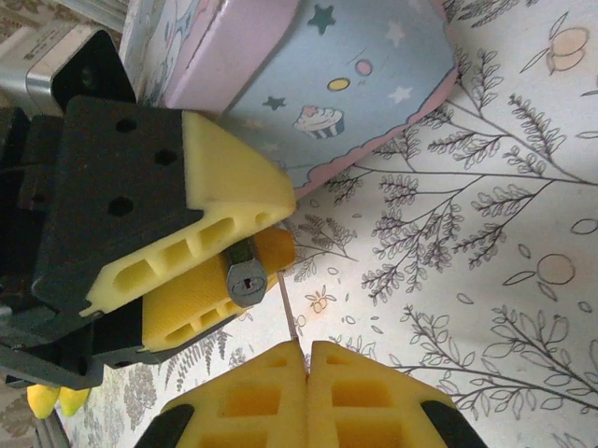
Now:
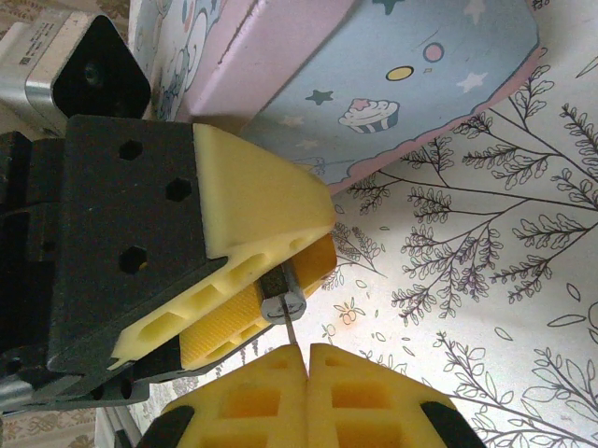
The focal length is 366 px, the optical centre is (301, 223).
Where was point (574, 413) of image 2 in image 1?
[528, 362]
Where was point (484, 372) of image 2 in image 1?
[448, 338]
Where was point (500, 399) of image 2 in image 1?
[462, 362]
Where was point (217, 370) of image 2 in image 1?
[178, 381]
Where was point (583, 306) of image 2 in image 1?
[533, 262]
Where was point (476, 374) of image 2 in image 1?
[440, 342]
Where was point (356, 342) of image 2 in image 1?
[326, 328]
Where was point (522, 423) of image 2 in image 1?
[483, 381]
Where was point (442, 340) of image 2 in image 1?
[409, 313]
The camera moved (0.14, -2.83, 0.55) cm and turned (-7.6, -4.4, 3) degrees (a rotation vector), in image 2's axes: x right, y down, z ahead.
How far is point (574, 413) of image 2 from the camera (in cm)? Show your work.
Same point in image 1: (528, 362)
Lens distortion: small
Corrected for the turn = (528, 362) rotated by (7.6, 4.4, -3) degrees = (565, 302)
Shift in y = 302 - 413 = -111 px
Pixels from centre = 302 - 223 = 79 px
Depth = (focal length · move down - pixels from centre · move ahead) / shift = (366 · (-2.83) - 79 · 0.55) / (-111) = (-1035.78 - 43.45) / (-111) = -1079.23 / (-111) = 9.7 cm
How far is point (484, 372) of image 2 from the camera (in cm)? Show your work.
Same point in image 1: (448, 338)
Lens distortion: small
Corrected for the turn = (448, 338) rotated by (7.6, 4.4, -3) degrees = (481, 281)
Shift in y = 281 - 372 = -91 px
Pixels from centre = 281 - 223 = 58 px
Depth = (focal length · move down - pixels from centre · move ahead) / shift = (366 · (-2.83) - 58 · 0.55) / (-91) = (-1035.78 - 31.9) / (-91) = -1067.68 / (-91) = 11.7 cm
